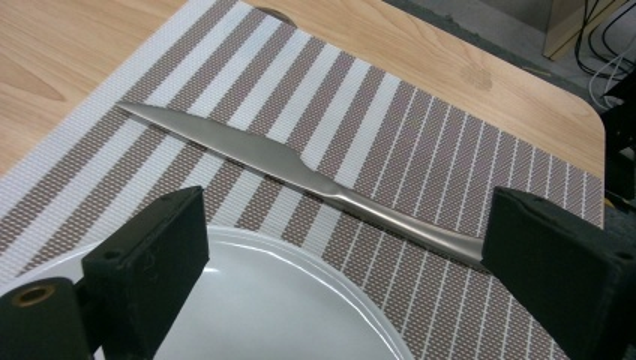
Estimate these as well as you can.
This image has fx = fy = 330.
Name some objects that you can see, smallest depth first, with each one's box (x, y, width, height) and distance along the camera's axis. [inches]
white plate: [0, 226, 412, 134]; 5.6 in
silver metal knife: [117, 102, 366, 168]; 6.9 in
striped placemat: [0, 0, 602, 358]; 7.8 in

